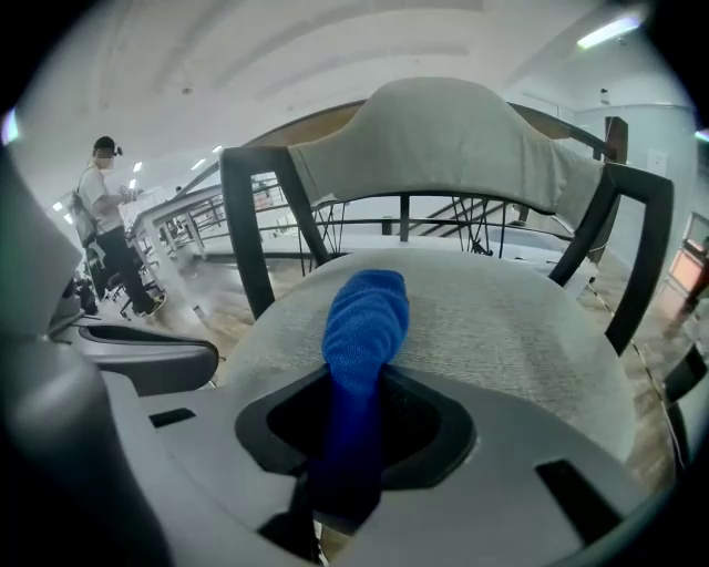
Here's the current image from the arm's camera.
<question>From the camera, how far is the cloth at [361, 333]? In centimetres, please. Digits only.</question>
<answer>10.2</answer>
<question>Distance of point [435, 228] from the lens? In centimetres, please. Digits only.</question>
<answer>215.8</answer>
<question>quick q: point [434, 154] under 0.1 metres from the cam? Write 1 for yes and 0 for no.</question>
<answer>0</answer>
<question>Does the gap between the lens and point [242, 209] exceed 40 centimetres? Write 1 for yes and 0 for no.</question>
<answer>0</answer>
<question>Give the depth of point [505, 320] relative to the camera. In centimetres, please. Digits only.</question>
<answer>12.7</answer>
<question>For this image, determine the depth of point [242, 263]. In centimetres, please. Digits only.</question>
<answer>17.7</answer>
